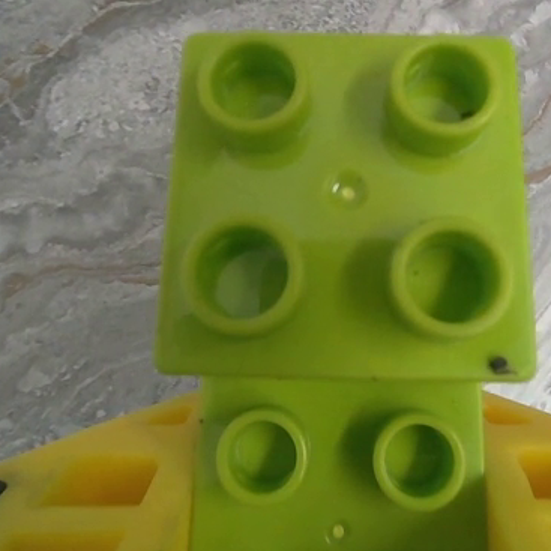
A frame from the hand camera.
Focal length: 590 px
In the gripper frame, where vertically is the green toy block at pixel (344,242) compared with the gripper's line of pointing? Use a full sentence. -> In the tool frame, the up-or-down offset from the tool line to the green toy block at pixel (344,242) is 4.7 centimeters up.
